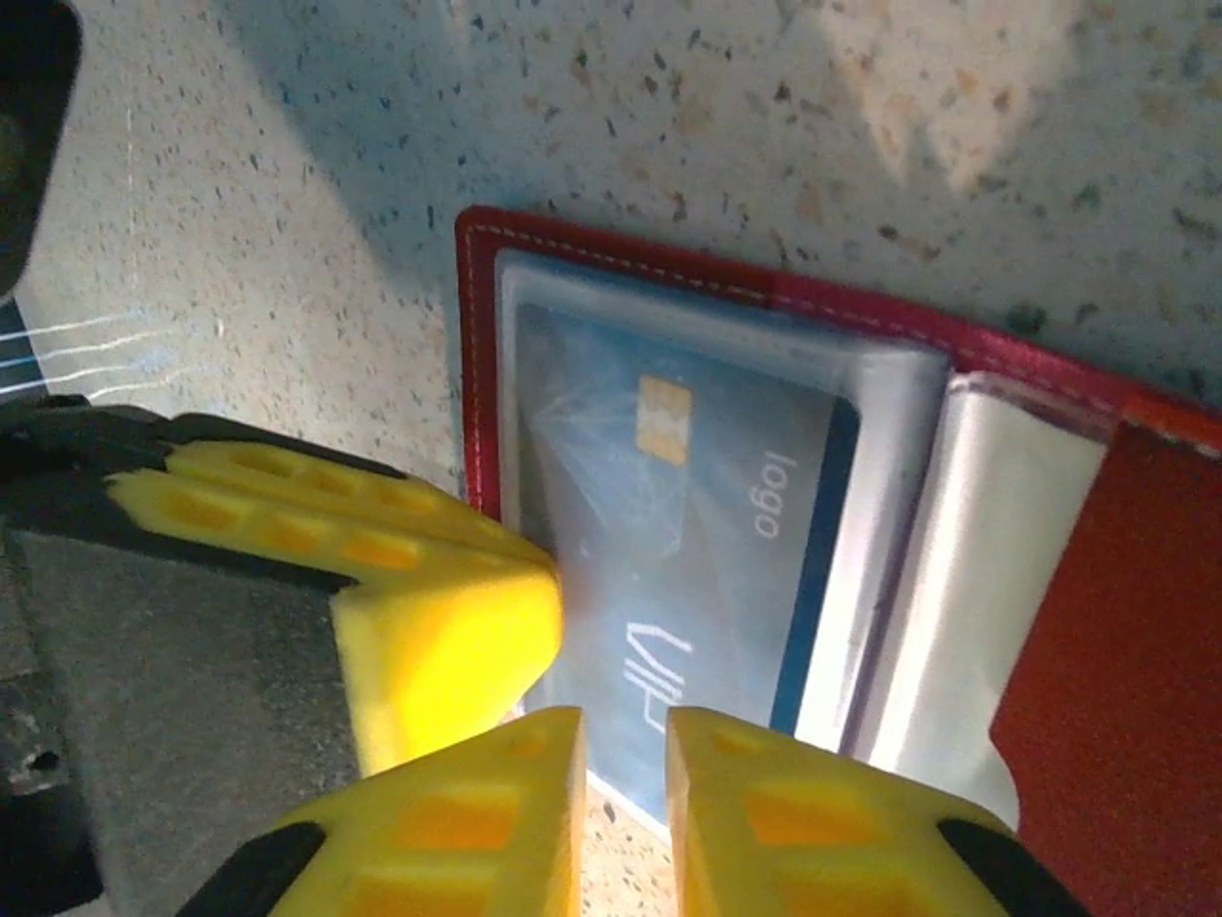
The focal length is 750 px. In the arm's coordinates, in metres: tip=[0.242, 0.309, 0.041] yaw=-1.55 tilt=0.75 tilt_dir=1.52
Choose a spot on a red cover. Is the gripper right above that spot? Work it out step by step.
Red cover: pixel (1089, 822)
Where the gripper would land: (720, 666)
Error right in the image ≈ 0.045 m
Error up in the image ≈ -0.001 m
Image right, in the arm's axes = (cos(yaw), sin(yaw)) = (cos(-1.55), sin(-1.55)) = (0.021, -1.000)
Image up, in the arm's axes = (-sin(yaw), cos(yaw)) = (1.000, 0.021)
Move = error right × image right + error up × image up = 0.045 × (0.021, -1.000) + (-0.001) × (1.000, 0.021) = (0.000, -0.045) m
Goal = tip + move = (0.242, 0.309) + (0.000, -0.045) = (0.242, 0.264) m
Distance to move = √(0.000² + (-0.045)²) = 0.045 m
Lined up (within 0.02 m)? 0.045 ≥ 0.02, so no
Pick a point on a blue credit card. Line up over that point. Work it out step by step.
Blue credit card: pixel (684, 472)
Where the gripper would land: (720, 666)
Error right in the image ≈ -0.007 m
Error up in the image ≈ 0.028 m
Image right, in the arm's axes = (cos(yaw), sin(yaw)) = (cos(-1.55), sin(-1.55)) = (0.021, -1.000)
Image up, in the arm's axes = (-sin(yaw), cos(yaw)) = (1.000, 0.021)
Move = error right × image right + error up × image up = -0.007 × (0.021, -1.000) + 0.028 × (1.000, 0.021) = (0.028, 0.008) m
Goal = tip + move = (0.242, 0.309) + (0.028, 0.008) = (0.270, 0.317) m
Distance to move = √(0.028² + 0.008²) = 0.029 m
Already lined up (within 0.02 m)? 0.029 ≥ 0.02, so no
